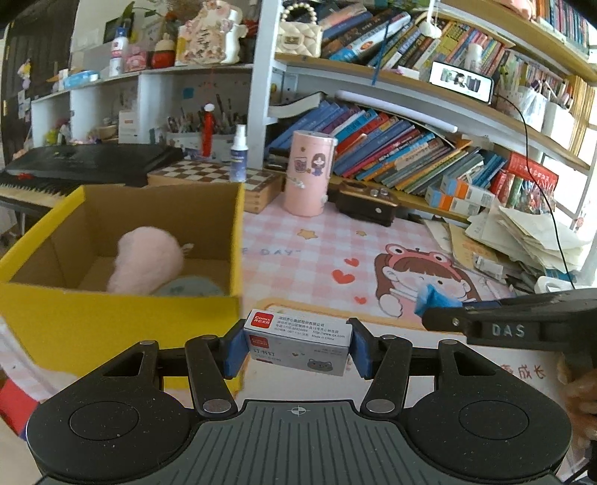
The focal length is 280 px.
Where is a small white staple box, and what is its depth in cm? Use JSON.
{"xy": [298, 345], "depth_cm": 12.2}
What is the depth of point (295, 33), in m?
0.47
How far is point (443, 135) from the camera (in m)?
0.59
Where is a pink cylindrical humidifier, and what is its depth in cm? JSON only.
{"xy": [308, 174], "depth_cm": 50.1}
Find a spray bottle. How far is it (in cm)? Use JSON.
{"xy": [238, 153], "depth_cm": 49.5}
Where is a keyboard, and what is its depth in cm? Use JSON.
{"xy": [74, 164], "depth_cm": 59.2}
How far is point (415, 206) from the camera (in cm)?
62.5
